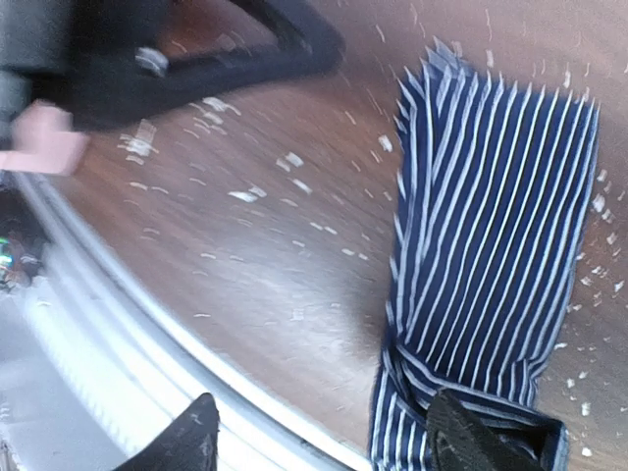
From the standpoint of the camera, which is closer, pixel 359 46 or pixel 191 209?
pixel 359 46

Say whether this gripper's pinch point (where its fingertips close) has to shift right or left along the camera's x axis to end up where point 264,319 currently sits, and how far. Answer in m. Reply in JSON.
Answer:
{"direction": "left", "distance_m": 0.033}

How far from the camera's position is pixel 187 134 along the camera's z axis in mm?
207

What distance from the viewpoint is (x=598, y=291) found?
0.425 ft

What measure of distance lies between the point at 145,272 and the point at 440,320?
0.633 ft

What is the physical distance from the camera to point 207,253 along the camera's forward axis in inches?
7.78

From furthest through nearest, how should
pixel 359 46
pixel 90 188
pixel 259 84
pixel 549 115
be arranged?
1. pixel 90 188
2. pixel 359 46
3. pixel 549 115
4. pixel 259 84

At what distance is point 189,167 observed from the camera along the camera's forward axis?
0.204 metres

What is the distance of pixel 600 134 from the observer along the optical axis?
0.131 metres

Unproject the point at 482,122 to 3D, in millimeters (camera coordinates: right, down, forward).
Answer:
(85, -58, 152)

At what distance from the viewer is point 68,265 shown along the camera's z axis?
0.248 meters

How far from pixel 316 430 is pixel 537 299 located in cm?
14.2

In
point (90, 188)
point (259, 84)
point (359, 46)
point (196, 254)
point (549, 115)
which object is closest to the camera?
point (259, 84)

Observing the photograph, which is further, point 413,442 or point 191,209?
point 191,209

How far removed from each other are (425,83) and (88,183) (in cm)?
27.2

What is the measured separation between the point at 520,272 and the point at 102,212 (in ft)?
0.958

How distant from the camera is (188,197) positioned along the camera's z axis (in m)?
0.204

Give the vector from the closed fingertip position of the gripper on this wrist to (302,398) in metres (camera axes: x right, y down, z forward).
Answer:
(-0.011, 0.040, 0.084)

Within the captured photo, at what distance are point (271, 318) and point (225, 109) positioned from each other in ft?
0.436

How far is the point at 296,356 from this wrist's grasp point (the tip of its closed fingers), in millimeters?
88

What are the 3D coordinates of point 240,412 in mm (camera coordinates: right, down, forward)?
(-50, 114, 188)

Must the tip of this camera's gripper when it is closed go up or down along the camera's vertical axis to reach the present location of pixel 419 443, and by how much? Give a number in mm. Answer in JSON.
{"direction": "down", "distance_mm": 59}

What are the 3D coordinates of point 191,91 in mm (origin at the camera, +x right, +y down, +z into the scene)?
(-35, -39, 81)

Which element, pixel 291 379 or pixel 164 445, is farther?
pixel 291 379

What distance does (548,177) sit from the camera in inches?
5.52

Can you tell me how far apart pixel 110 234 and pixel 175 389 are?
5.06 inches

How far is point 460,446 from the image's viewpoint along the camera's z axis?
6.7 cm
